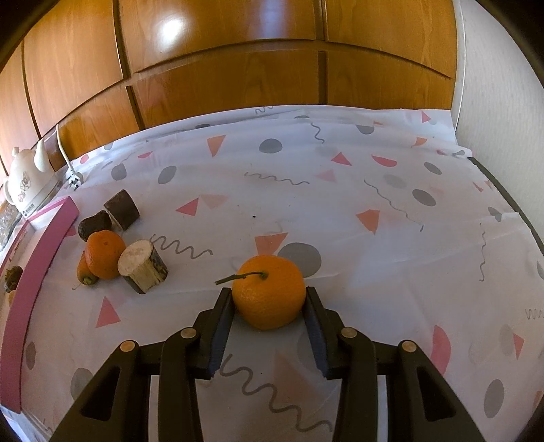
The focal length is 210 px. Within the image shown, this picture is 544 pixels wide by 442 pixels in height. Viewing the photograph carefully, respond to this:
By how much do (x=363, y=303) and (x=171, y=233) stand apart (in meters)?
0.158

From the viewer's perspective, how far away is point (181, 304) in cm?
12.1

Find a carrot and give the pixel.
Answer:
(83, 271)

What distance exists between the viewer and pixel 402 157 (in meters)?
0.236

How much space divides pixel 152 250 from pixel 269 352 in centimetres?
9.7

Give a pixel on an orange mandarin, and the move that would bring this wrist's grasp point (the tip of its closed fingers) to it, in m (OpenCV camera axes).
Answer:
[269,294], offset (0.000, -0.009, -0.032)

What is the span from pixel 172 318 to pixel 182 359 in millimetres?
63

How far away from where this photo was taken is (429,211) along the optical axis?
0.162 meters

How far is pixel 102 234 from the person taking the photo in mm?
129

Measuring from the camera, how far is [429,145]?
241 millimetres

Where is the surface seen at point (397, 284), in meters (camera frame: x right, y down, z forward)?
(0.086, 0.031, 0.117)

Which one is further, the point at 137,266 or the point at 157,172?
the point at 157,172

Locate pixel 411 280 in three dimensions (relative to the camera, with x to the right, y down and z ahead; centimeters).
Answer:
(9.9, 3.0, 11.8)

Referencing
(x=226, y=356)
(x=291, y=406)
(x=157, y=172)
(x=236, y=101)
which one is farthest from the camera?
(x=236, y=101)

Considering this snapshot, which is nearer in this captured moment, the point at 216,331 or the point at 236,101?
the point at 216,331

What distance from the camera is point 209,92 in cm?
31.8

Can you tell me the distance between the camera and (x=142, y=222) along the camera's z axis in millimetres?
183

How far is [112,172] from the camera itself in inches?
9.66

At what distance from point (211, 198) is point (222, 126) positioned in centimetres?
19.9
